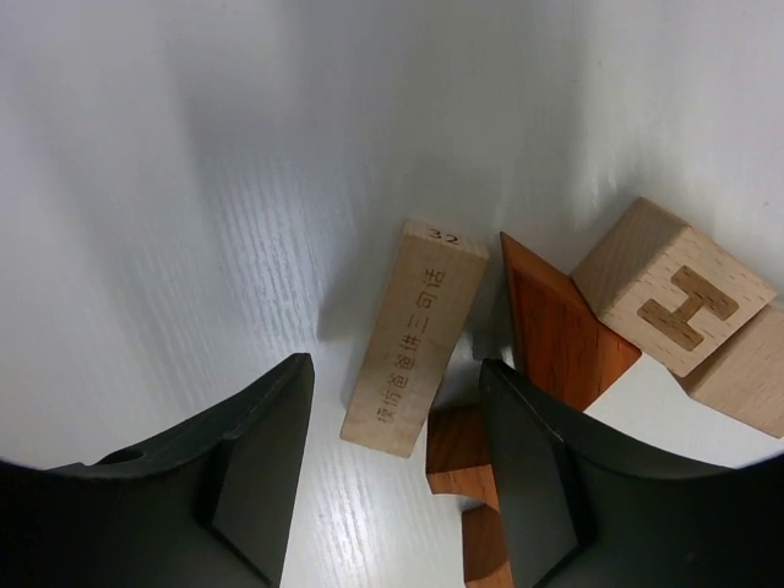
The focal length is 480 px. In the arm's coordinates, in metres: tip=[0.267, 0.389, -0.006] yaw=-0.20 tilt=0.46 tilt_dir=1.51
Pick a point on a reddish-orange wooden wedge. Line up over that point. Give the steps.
Reddish-orange wooden wedge: pixel (557, 325)
Going straight down, the gripper lands at: (391, 369)
Offset right in the picture: about 0.043 m
Offset up in the picture: about 0.026 m
Picture right, in the arm's axes = (cos(yaw), sin(yaw)) = (cos(-0.20), sin(-0.20)) = (0.980, -0.199)
Picture up, in the arm's axes = (-sin(yaw), cos(yaw)) = (0.199, 0.980)
Move = offset right * picture right + offset up * picture up = 0.043 * (0.980, -0.199) + 0.026 * (0.199, 0.980) = (0.047, 0.017) m
Target = tip + move = (0.267, 0.389) + (0.047, 0.017) = (0.314, 0.406) m
Distance to move = sqrt(0.047^2 + 0.017^2) = 0.050 m
Lined up already (within 0.02 m)? 0.050 >= 0.02, so no
